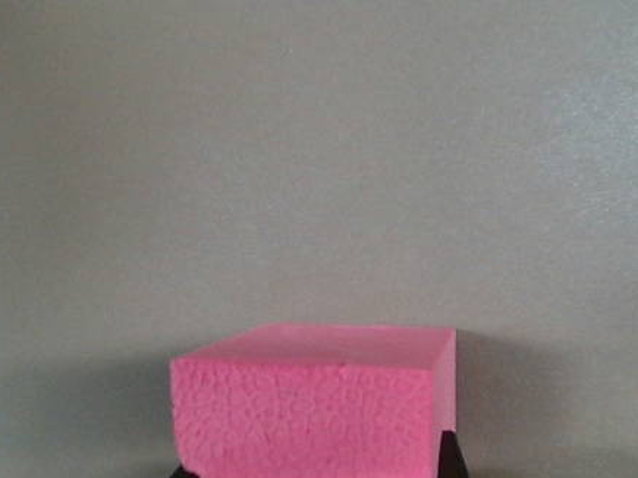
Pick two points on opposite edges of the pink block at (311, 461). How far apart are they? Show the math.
True size ≈ 5.5 cm
Edge pixels: (181, 461), (436, 461)
Size in pixels = 436 - 181 = 255 px
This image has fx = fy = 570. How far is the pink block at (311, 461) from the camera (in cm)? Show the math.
Depth = focal length · true size / size in pixels = 570 · 5.5 / 255 = 12.3 cm
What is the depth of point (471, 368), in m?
0.17
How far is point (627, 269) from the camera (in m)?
0.16
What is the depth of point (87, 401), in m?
0.20
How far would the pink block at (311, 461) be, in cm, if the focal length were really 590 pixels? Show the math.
Depth = focal length · true size / size in pixels = 590 · 5.5 / 255 = 12.7 cm
